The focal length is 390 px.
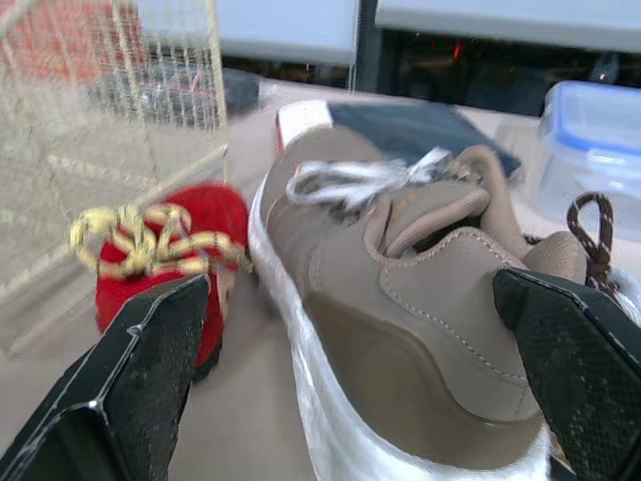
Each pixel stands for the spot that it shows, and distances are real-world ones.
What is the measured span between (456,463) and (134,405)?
9.1 cm

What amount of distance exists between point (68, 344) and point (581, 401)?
0.725 ft

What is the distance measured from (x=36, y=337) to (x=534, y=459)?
231mm

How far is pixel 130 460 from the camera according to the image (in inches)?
2.42

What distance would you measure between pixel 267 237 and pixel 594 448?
0.154m

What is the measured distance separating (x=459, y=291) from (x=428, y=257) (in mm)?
13

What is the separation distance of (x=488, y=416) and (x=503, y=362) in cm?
1.5

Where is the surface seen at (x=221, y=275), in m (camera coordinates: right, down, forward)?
(-0.046, 0.014, 0.188)

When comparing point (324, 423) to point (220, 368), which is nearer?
point (324, 423)

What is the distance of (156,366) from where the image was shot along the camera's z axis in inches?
2.78

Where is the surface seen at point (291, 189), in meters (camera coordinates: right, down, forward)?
(-0.013, -0.027, 0.194)

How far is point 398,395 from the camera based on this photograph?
0.353 ft

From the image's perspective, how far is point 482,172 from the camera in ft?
0.476

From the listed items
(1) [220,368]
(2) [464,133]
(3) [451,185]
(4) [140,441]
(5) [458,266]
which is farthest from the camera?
(2) [464,133]

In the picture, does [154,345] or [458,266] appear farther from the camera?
[458,266]

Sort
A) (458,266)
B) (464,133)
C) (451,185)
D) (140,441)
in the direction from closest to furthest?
(140,441) → (458,266) → (451,185) → (464,133)

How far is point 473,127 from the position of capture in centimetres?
41.9

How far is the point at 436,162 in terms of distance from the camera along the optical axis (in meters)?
0.178

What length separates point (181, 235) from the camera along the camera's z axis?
19.2 cm

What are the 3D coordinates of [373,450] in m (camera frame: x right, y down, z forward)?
(0.016, 0.059, 0.111)

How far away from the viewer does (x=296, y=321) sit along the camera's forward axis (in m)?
0.151

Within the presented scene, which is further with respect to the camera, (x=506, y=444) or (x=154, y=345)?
(x=506, y=444)

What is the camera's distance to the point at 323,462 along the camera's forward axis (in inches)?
5.22
